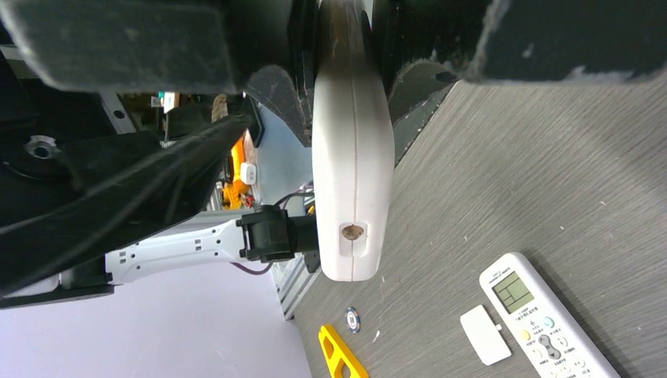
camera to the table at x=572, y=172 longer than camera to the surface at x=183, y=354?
no
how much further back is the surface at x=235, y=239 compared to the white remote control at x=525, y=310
Something like 237 mm.
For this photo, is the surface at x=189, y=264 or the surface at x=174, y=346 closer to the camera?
The surface at x=189, y=264 is closer to the camera.
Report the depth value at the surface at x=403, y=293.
The surface at x=403, y=293 sits about 436 mm away.
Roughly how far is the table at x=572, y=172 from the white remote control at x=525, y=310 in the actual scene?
Around 116 mm, point to point.
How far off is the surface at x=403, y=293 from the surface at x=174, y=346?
Straight line: 509 mm.
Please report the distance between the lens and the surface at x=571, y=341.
Depth: 244 mm.
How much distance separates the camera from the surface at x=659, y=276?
About 217 mm from the camera.
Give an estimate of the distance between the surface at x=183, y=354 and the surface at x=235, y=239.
Straight line: 339 mm.
